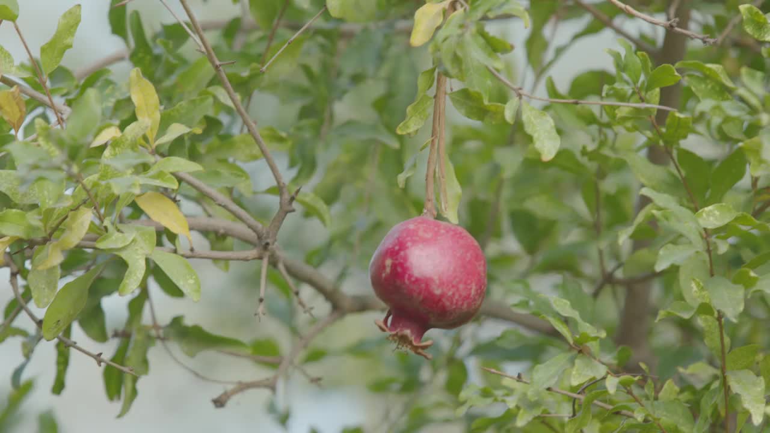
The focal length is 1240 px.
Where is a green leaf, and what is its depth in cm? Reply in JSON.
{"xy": [136, 364], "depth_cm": 103.1}
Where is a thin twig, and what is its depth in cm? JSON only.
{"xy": [574, 101], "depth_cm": 84.6}
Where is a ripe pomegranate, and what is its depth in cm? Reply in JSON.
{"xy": [428, 279], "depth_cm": 79.3}
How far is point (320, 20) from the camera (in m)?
1.21
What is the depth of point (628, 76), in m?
0.87
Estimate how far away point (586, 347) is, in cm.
88.3
